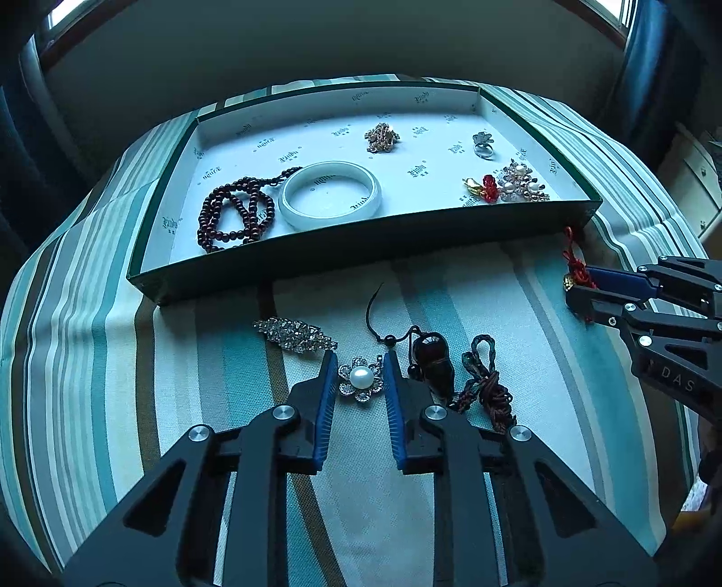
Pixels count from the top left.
(1) Is the distance from the camera to the pearl flower brooch located at column 360, row 378 greater than the distance to the point at column 218, row 105? (yes/no)
Solution: no
(2) What is the distance between the camera and the small red knot charm located at column 488, row 188? A rough figure will do.
Solution: roughly 18 cm
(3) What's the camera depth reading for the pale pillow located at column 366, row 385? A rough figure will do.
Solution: This image doesn't seem to have a pale pillow in it.
(4) From the viewpoint of this shot, is the long rhinestone clip under 6 cm away? (yes/no)
Solution: no
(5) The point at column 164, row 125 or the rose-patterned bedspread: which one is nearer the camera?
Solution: I can't spot any rose-patterned bedspread.
